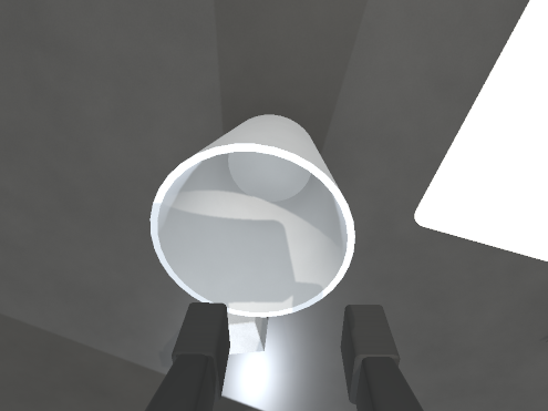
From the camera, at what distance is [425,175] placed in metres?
0.23

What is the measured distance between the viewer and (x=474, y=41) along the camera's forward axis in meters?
0.19

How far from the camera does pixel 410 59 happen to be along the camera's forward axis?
200 millimetres

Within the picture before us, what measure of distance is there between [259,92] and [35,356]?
0.33m

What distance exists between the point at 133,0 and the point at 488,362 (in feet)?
1.23

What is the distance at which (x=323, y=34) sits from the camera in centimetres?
19.8

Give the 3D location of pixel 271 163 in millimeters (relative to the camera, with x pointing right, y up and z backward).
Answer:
(-1, 26, -230)

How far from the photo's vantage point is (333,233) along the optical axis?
0.556 ft

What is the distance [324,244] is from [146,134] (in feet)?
0.44

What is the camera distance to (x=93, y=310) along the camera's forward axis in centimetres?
31.0

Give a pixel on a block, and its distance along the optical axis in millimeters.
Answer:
(247, 334), 265 millimeters

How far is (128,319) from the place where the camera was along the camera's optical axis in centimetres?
31.2

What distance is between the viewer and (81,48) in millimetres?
212

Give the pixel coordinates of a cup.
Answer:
[255, 222]

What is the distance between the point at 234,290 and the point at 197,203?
0.162 ft

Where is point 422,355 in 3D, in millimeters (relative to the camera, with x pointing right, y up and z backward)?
(130, -131, -306)
